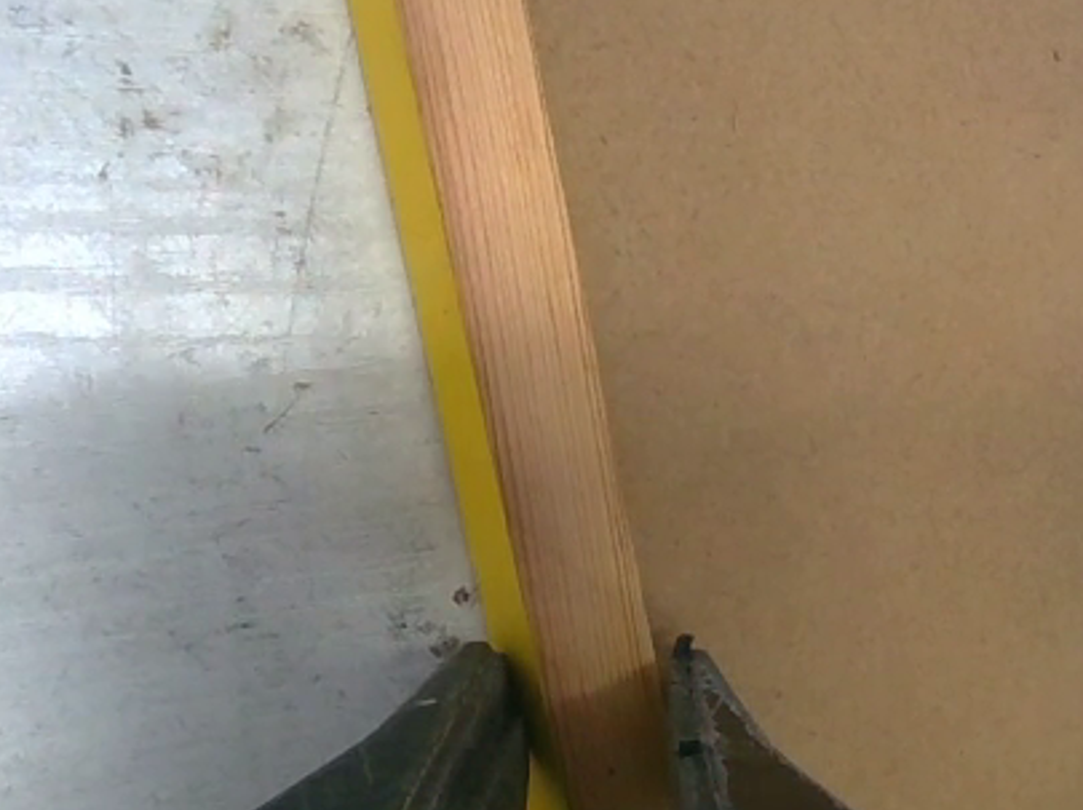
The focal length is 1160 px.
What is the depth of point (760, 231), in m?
0.153
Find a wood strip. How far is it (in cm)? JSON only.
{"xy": [458, 1], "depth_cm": 13.1}
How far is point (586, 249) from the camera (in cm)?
14.5
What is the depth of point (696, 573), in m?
0.156
